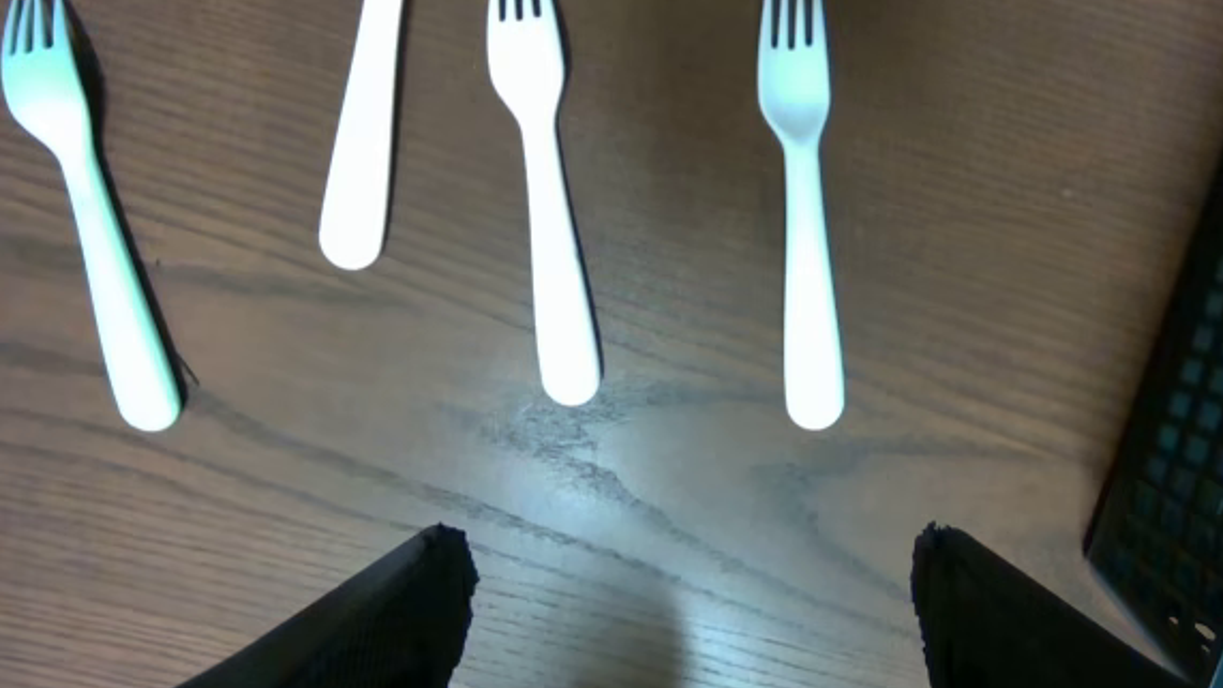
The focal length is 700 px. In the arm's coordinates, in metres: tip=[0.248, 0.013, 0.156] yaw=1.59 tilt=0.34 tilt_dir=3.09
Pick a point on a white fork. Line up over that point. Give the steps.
White fork: at (41, 82)
Where the gripper would land: (672, 357)
Gap right in the picture ≈ -0.216 m
Gap up in the picture ≈ 0.095 m
Picture right, in the arm's axes = (cos(yaw), sin(yaw)) = (cos(1.59), sin(1.59)) = (-0.019, 1.000)
Picture up, in the arm's axes = (-sin(yaw), cos(yaw)) = (-1.000, -0.019)
Move = gap right * picture right + gap up * picture up = -0.216 * (-0.019, 1.000) + 0.095 * (-1.000, -0.019) = (-0.091, -0.218) m
Target = tip + move = (0.248, 0.013) + (-0.091, -0.218) = (0.157, -0.205) m
Length of the move = sqrt((-0.091)^2 + (-0.218)^2) = 0.236 m
Lined up to begin with (within 0.02 m)? 0.236 >= 0.02, so no
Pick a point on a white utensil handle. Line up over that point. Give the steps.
White utensil handle: at (812, 313)
Where the gripper would land: (672, 357)
Gap right in the picture ≈ 0.052 m
Gap up in the picture ≈ 0.017 m
Picture right, in the arm's axes = (cos(yaw), sin(yaw)) = (cos(1.59), sin(1.59)) = (-0.019, 1.000)
Picture up, in the arm's axes = (-sin(yaw), cos(yaw)) = (-1.000, -0.019)
Move = gap right * picture right + gap up * picture up = 0.052 * (-0.019, 1.000) + 0.017 * (-1.000, -0.019) = (-0.018, 0.052) m
Target = tip + move = (0.248, 0.013) + (-0.018, 0.052) = (0.230, 0.065) m
Length of the move = sqrt((-0.018)^2 + 0.052^2) = 0.055 m
Lined up to begin with (within 0.02 m)? 0.055 >= 0.02, so no
